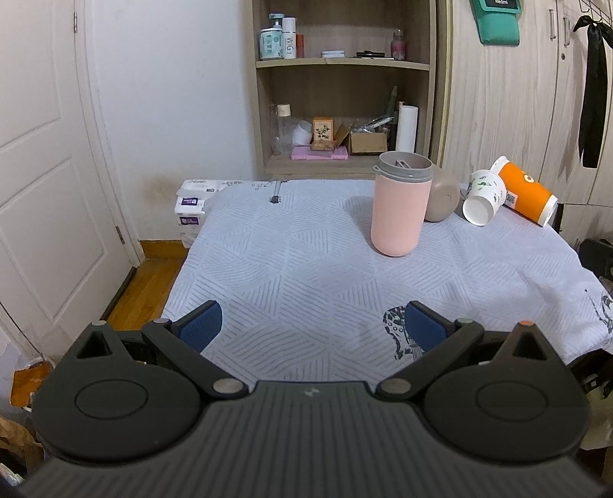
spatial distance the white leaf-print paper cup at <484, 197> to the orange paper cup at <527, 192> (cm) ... 12.4
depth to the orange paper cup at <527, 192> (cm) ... 38.2
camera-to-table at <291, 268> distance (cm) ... 31.6
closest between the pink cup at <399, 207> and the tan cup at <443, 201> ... pink cup
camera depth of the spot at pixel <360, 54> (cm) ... 74.4
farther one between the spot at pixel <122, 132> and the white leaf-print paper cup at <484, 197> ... spot at pixel <122, 132>
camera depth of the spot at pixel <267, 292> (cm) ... 28.5
